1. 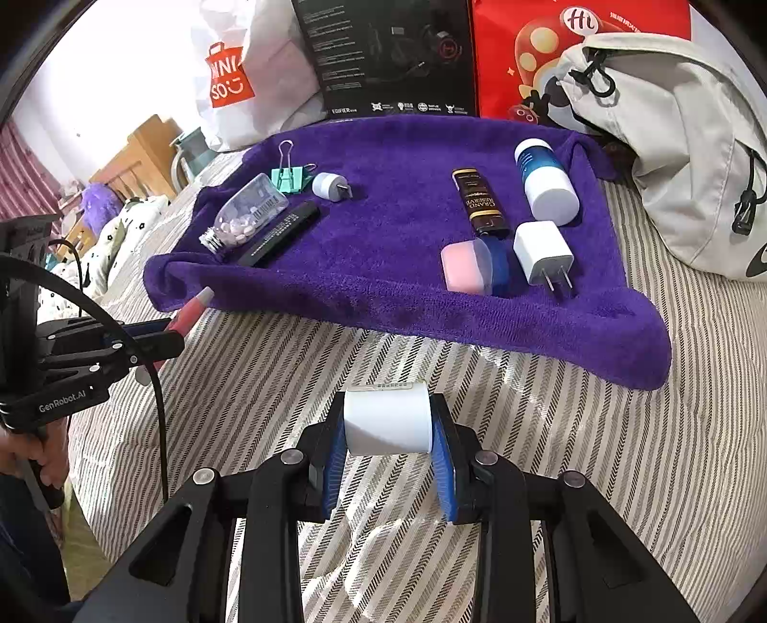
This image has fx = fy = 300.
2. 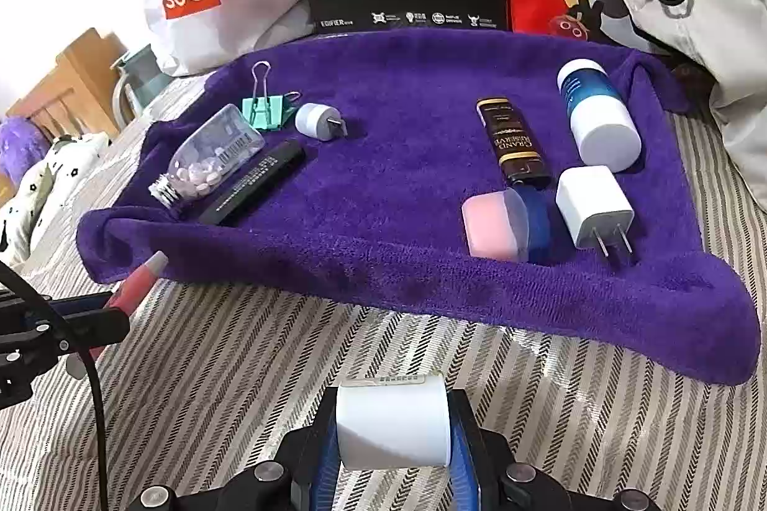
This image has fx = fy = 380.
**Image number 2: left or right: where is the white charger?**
right

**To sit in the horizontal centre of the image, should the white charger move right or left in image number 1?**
left

